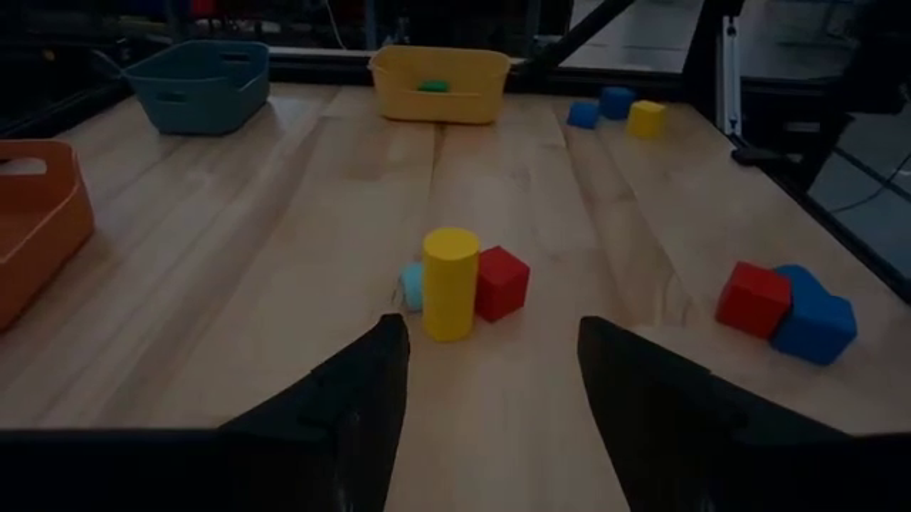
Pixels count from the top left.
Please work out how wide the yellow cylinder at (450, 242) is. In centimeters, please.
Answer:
2.8 centimeters wide.
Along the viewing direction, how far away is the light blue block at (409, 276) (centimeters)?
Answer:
Its depth is about 28.0 centimeters.
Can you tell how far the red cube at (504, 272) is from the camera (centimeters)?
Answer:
About 26.7 centimeters.
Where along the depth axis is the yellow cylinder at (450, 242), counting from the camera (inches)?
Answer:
The depth is 9.3 inches.
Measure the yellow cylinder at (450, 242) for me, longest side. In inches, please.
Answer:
My estimate is 2.5 inches.
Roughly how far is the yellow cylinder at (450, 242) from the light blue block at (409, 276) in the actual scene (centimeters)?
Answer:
I'd say 5.3 centimeters.
